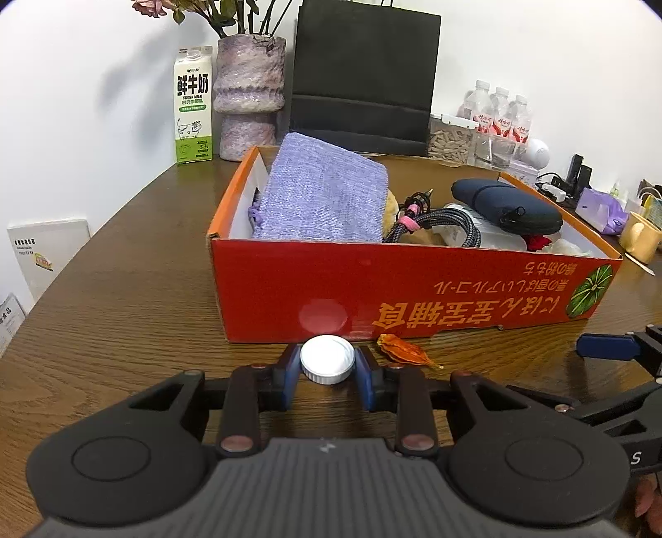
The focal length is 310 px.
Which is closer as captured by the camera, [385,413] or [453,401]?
[453,401]

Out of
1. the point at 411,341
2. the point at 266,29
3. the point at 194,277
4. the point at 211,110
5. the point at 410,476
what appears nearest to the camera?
the point at 410,476

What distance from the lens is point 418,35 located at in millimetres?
409

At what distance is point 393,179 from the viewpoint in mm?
361

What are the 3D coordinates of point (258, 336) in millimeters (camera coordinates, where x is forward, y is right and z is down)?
(176, -41, 35)

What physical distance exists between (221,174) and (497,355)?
460mm

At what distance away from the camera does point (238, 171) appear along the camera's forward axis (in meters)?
0.229

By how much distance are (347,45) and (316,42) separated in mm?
53

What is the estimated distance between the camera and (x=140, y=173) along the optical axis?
2.018ft

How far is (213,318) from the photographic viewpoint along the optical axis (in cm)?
19.9

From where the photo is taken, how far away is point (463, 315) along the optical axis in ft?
0.604

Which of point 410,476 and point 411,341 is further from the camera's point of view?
point 411,341

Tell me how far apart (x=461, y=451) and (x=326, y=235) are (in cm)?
16.0

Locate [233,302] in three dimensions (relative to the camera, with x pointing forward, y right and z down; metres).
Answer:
(0.157, -0.050, 0.013)

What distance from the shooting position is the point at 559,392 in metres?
0.158

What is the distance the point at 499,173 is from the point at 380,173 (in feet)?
0.729

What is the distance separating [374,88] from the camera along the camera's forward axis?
1.552 feet

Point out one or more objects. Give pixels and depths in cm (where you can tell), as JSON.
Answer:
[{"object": "milk carton", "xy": [193, 105], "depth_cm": 46.8}, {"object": "yellow mug", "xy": [639, 237]}, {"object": "white bottle cap", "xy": [327, 359], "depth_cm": 15.6}, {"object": "black paper bag", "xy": [363, 78], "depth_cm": 46.2}, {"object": "red cardboard box", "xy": [413, 285], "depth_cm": 16.2}, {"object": "purple cloth pouch", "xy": [323, 194], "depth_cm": 21.6}]
